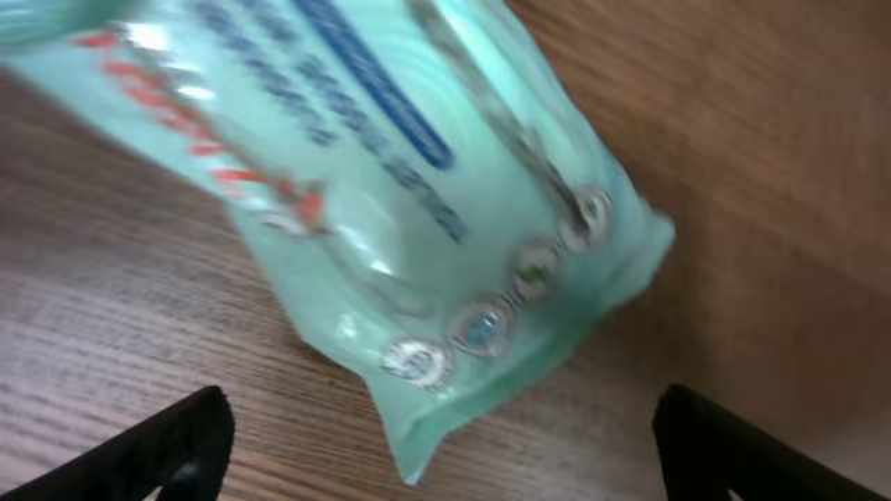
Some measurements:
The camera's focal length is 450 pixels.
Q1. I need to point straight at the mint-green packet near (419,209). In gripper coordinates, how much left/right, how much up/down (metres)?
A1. left 0.004 metres, then up 0.043 metres

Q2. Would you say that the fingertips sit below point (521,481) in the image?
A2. no

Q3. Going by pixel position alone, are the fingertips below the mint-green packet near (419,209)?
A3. yes

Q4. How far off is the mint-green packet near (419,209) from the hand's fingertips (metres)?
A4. 0.044 metres

